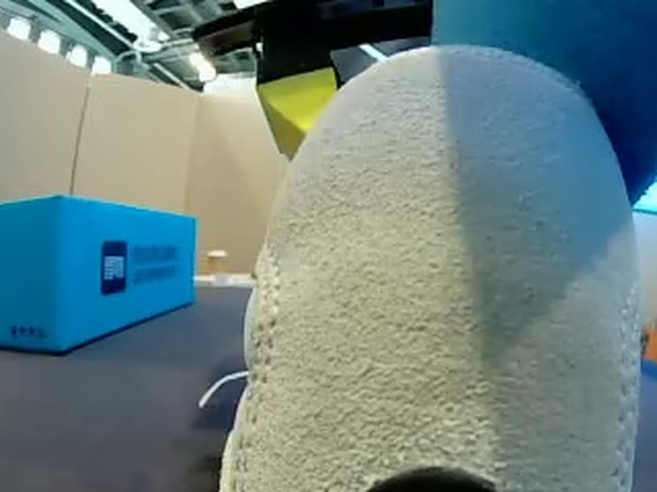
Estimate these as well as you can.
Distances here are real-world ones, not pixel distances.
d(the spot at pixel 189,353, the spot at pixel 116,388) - 11.0 centimetres
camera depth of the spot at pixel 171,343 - 40.9 centimetres
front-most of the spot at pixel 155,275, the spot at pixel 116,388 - the spot at pixel 116,388
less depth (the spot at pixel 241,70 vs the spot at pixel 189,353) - the spot at pixel 189,353
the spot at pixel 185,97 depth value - 266.8 centimetres
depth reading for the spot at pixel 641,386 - 30.8 centimetres
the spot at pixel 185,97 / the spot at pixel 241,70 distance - 375.5 centimetres
